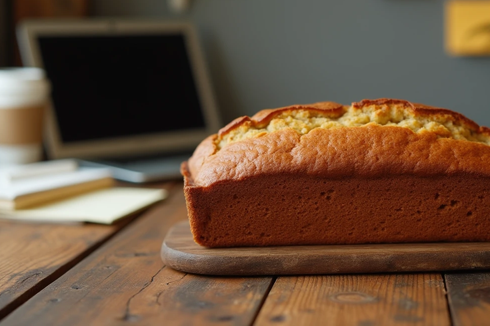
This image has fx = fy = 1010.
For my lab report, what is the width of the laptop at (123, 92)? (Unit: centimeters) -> 30.2 cm or so.
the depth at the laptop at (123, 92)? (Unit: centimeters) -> That's 143.1 cm.
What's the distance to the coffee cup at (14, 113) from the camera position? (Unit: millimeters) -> Estimated at 1288 mm.
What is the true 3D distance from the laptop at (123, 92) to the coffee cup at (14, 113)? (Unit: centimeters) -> 18.5 cm or so.
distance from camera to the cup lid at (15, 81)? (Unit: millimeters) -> Around 1282 mm.
